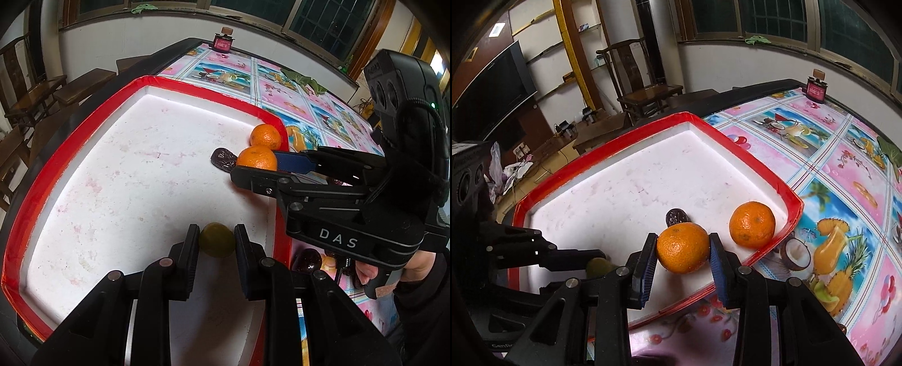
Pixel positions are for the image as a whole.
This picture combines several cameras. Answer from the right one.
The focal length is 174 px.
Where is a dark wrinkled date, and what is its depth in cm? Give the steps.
Position in the image: (675, 216)
Opposite edges: (665, 219), (686, 214)
Span in pixels = sqrt((686 - 665)^2 + (219 - 214)^2) = 22 px
True span: about 1.8 cm
Distance = focal length * true span / span in pixels = 174 * 1.8 / 22 = 14.2 cm
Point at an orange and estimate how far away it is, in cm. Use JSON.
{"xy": [682, 248], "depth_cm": 9.9}
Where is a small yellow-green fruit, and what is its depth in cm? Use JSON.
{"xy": [597, 266], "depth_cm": 11.5}
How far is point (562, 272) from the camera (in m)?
0.133
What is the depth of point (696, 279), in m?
0.121
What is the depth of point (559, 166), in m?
1.308
